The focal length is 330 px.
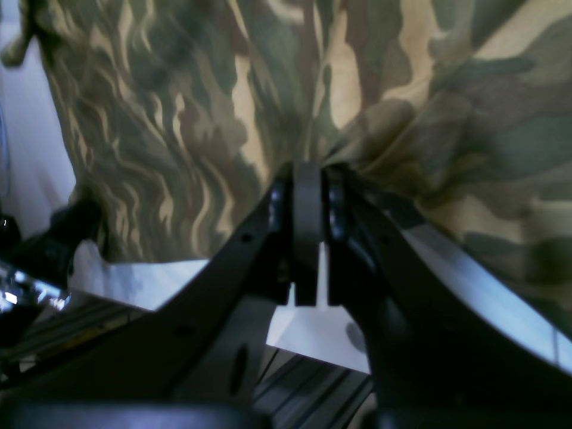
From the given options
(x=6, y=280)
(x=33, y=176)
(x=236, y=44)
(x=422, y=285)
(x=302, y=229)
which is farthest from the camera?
(x=33, y=176)

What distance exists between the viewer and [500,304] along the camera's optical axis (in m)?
0.120

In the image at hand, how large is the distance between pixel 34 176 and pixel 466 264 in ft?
2.118

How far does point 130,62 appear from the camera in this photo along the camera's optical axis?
0.862ft

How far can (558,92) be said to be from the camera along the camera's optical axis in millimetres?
98

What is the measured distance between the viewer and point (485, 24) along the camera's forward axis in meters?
0.103

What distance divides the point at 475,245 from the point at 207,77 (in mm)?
175

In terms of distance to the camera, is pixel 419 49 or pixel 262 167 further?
pixel 262 167

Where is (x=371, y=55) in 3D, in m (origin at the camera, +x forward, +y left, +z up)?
(0.129, -0.035, 0.064)

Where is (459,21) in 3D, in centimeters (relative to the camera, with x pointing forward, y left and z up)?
(10.9, -6.1, 6.8)

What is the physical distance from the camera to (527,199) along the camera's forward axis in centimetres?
10.4

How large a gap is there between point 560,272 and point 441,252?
40mm

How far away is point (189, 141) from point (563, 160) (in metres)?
0.204

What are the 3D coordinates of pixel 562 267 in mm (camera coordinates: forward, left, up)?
(102, -94, -18)

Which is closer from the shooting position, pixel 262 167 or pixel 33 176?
pixel 262 167

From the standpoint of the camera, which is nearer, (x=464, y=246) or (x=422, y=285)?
(x=422, y=285)

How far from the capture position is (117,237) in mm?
382

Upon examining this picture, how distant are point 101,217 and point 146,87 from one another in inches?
7.89

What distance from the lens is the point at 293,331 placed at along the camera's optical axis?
0.722ft

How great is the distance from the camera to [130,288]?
391 millimetres

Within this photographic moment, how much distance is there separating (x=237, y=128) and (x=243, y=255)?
135 mm

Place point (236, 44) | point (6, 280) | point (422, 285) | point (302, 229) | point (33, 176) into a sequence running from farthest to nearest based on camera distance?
point (33, 176) → point (6, 280) → point (236, 44) → point (302, 229) → point (422, 285)

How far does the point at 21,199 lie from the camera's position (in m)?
0.650
